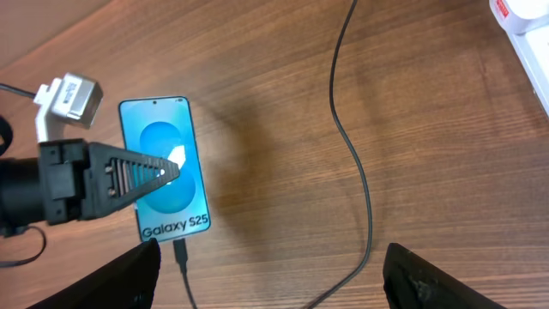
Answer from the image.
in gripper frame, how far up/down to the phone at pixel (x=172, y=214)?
down 9.8 centimeters

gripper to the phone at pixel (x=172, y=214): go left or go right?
left

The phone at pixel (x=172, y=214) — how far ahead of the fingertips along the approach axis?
15.3 centimeters

